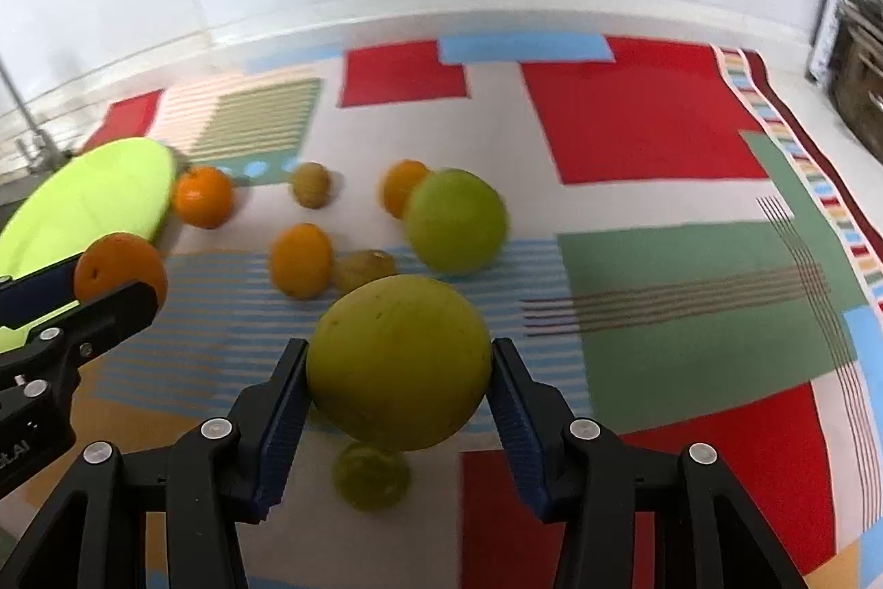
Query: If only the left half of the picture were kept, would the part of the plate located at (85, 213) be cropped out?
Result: no
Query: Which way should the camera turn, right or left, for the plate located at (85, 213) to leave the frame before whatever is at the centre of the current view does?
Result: right
